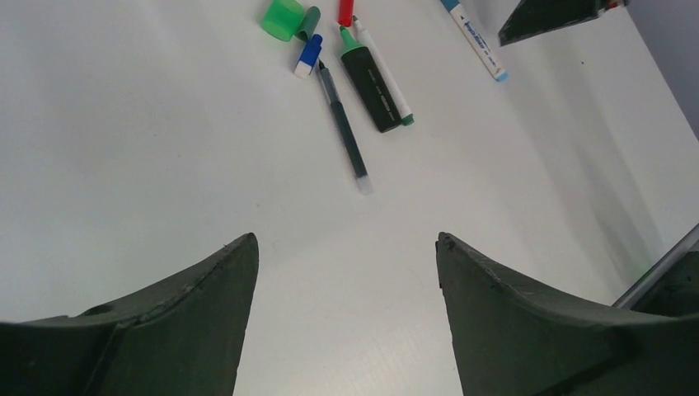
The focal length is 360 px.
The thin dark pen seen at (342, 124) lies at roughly 28.5 centimetres from the camera.
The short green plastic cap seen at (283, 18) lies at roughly 28.1 centimetres from the camera.
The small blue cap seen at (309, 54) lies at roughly 28.4 centimetres from the camera.
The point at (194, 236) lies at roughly 23.1 centimetres from the camera.
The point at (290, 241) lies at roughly 25.3 centimetres from the camera.
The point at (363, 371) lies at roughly 25.2 centimetres from the camera.
